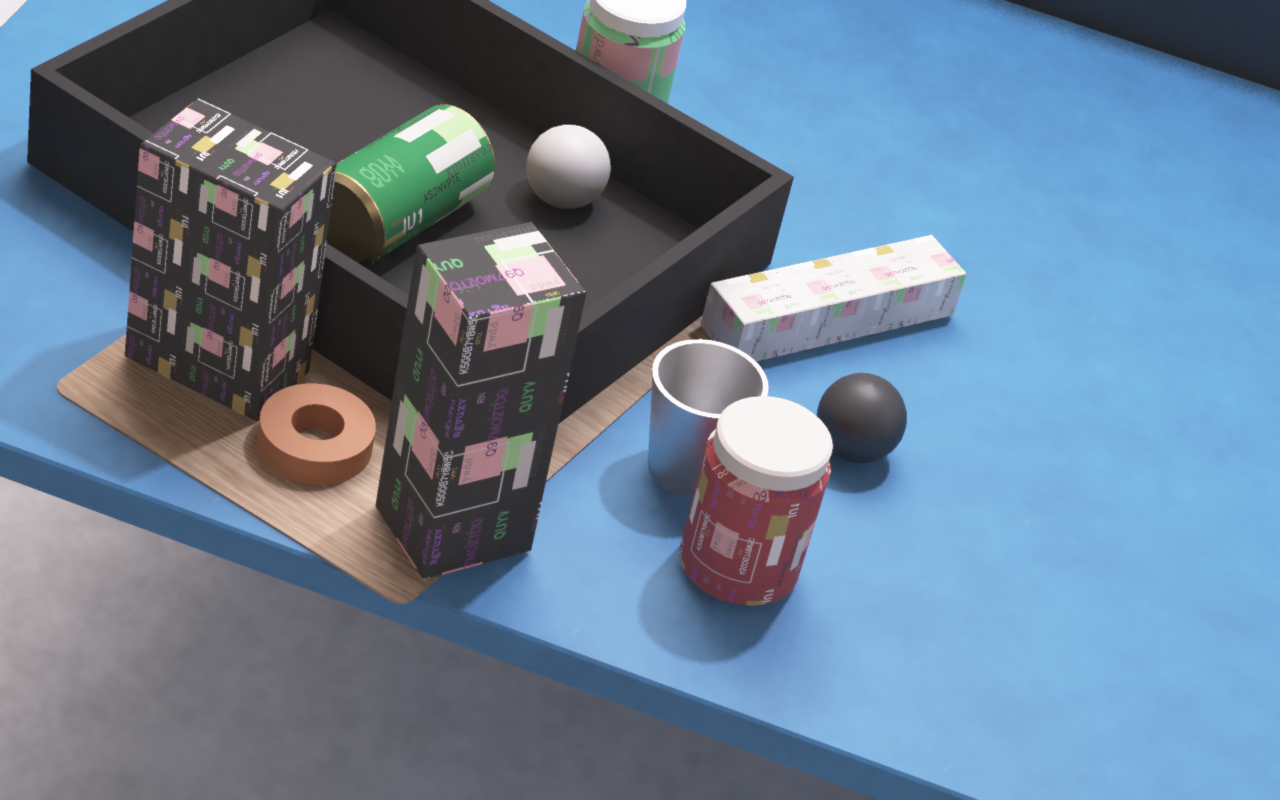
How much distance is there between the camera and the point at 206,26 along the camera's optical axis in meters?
1.882

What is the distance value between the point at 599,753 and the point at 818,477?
2.799ft

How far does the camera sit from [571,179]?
1.835 metres

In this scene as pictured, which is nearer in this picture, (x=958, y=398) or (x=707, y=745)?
(x=958, y=398)

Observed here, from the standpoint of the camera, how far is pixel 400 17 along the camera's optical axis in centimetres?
196.1

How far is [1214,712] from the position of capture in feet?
5.335

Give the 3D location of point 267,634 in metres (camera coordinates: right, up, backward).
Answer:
(-0.325, -0.205, -2.404)

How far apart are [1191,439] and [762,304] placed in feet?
0.985

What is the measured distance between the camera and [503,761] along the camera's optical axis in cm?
234.4

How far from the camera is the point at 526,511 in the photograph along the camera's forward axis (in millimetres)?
1594

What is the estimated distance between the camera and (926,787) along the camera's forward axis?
5.068ft

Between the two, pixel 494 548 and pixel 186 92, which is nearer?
pixel 494 548

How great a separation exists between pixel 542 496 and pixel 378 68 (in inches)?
19.05

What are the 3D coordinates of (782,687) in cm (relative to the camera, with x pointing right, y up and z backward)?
(8.2, -16.5, -157.8)

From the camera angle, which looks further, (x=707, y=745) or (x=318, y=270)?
(x=707, y=745)

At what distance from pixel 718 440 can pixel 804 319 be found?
239mm

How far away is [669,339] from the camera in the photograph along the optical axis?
179.1 centimetres
